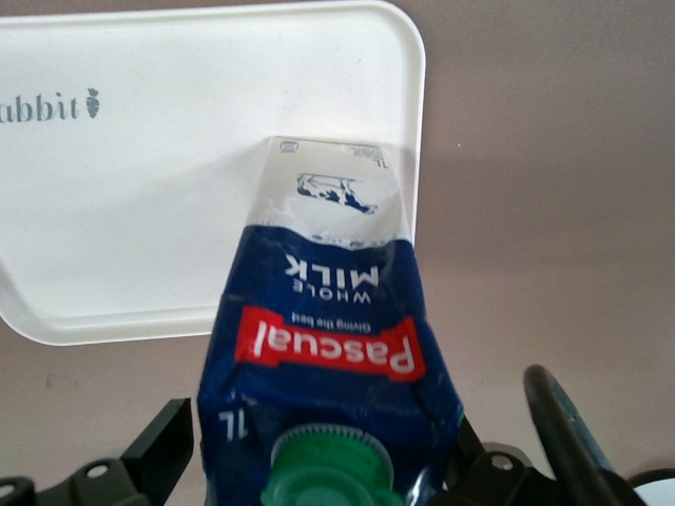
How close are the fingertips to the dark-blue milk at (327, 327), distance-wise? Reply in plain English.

About 5.0 centimetres.

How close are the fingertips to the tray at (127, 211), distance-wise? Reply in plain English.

About 19.7 centimetres.

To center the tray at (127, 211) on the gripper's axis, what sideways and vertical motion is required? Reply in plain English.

It's 13.3 centimetres left and 7.6 centimetres up in the gripper's frame.

